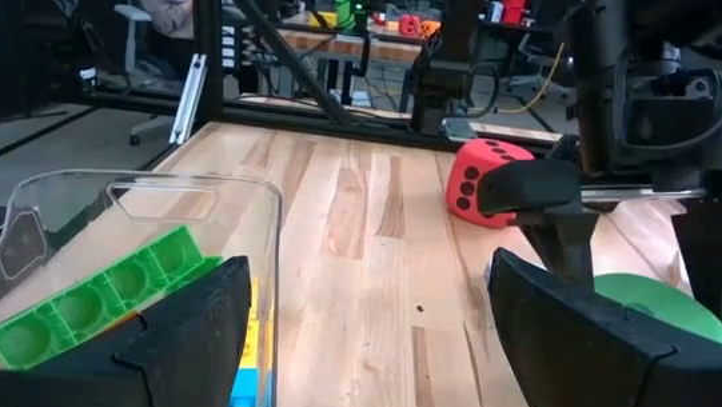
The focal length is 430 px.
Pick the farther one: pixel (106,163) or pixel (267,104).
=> Pixel (106,163).
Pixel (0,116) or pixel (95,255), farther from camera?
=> Pixel (0,116).
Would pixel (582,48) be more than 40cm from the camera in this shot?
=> No.
